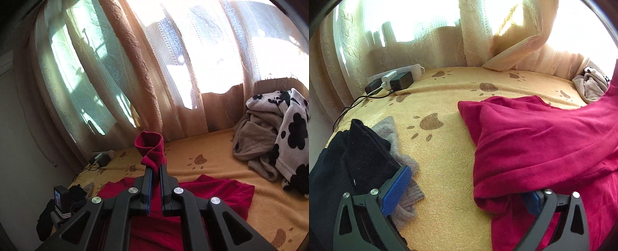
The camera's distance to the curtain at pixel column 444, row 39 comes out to 0.301 m.
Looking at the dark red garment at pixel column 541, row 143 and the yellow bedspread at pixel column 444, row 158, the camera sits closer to the dark red garment.
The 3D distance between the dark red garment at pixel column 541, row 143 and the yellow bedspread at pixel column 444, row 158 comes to 0.114 m.
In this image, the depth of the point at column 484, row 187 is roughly 0.091 m.
